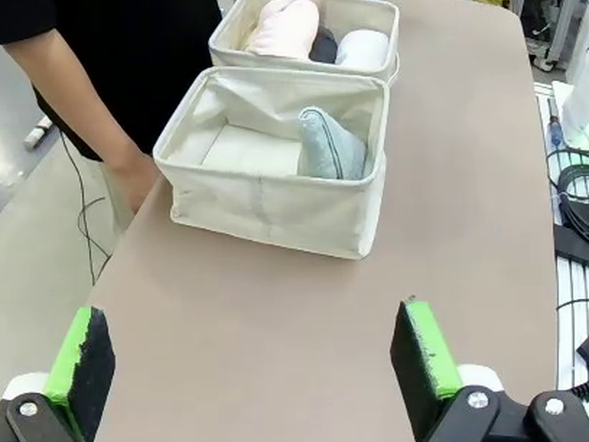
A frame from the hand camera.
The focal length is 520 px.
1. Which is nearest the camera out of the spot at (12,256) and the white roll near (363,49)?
white roll near (363,49)
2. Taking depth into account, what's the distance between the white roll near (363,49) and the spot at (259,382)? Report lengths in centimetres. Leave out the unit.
55.5
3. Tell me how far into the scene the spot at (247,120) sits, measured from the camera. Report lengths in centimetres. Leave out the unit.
81.0
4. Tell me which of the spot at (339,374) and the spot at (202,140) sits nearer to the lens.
spot at (339,374)
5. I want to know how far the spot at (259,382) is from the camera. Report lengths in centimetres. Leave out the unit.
57.7
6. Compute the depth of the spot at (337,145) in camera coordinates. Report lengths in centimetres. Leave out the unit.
61.3
